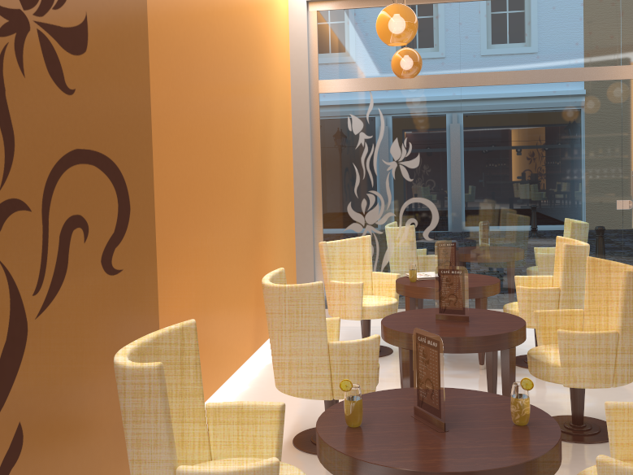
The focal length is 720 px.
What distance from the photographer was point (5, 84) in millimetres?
2621

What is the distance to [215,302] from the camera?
511 centimetres

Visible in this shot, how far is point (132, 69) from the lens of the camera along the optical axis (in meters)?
3.73

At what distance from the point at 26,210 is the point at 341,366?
1925 millimetres

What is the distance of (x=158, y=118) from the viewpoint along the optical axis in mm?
4071

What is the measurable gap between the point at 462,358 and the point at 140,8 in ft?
12.9

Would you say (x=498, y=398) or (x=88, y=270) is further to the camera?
(x=88, y=270)

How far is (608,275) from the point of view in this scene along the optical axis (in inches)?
179

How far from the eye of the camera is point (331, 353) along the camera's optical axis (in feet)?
13.0

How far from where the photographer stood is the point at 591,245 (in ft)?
24.9

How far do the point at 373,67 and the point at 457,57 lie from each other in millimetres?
910

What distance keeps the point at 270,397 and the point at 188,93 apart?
2235 millimetres

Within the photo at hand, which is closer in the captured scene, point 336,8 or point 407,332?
point 407,332

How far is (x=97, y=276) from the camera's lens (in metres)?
3.34

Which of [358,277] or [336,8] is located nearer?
[358,277]

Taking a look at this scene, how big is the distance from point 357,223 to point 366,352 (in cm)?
401

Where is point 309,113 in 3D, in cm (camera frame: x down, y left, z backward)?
(-136, 8, -786)

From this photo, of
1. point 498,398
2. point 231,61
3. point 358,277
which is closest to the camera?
point 498,398

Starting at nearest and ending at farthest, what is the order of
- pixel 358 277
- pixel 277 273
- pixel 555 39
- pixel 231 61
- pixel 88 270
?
pixel 88 270, pixel 277 273, pixel 231 61, pixel 358 277, pixel 555 39

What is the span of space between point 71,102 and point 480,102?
17.7 feet

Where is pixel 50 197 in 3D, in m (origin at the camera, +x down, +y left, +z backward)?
(-0.16, 1.08, -2.93)

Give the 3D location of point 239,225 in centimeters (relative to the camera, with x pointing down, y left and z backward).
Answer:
(-9, 61, -574)

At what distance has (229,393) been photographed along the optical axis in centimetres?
539
